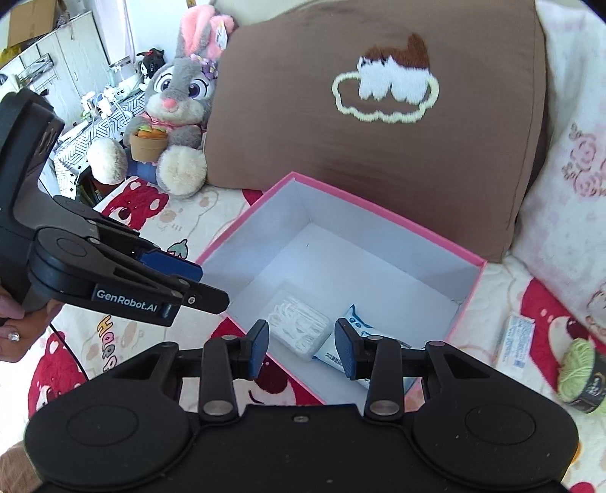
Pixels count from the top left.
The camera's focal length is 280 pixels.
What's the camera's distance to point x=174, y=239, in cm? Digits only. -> 54.4
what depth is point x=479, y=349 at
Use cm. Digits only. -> 28.9
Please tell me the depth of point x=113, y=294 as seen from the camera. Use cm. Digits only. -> 11.0
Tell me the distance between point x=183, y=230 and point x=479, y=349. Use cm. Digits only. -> 56.5
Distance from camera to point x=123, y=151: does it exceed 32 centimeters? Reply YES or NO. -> YES
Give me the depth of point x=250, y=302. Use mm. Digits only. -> 416
